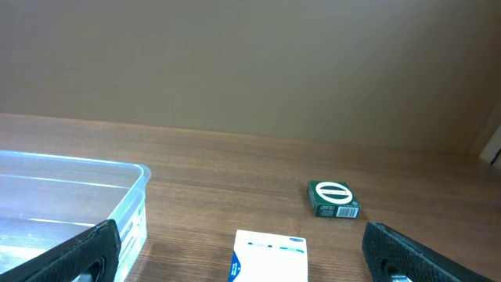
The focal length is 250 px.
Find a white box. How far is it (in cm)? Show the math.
Position in the image: (270, 255)
Endpoints: (233, 256), (306, 256)
Span in pixels = 306 − 233 = 73 px
Real span ≈ 7.6 cm
Depth = focal length × real span / span in pixels = 250 × 7.6 / 73 = 26.0 cm
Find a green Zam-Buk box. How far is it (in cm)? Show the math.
Position in the image: (334, 203)
Endpoints: (309, 198), (357, 200)
Span in pixels = √((357 − 309)² + (200 − 198)²) = 48 px
Real span ≈ 7.1 cm
Depth = focal length × real span / span in pixels = 250 × 7.1 / 48 = 37.0 cm
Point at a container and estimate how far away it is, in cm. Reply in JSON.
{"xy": [65, 192], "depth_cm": 28.7}
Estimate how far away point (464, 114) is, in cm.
57.1
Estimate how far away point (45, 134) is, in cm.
55.1
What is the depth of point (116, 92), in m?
0.601
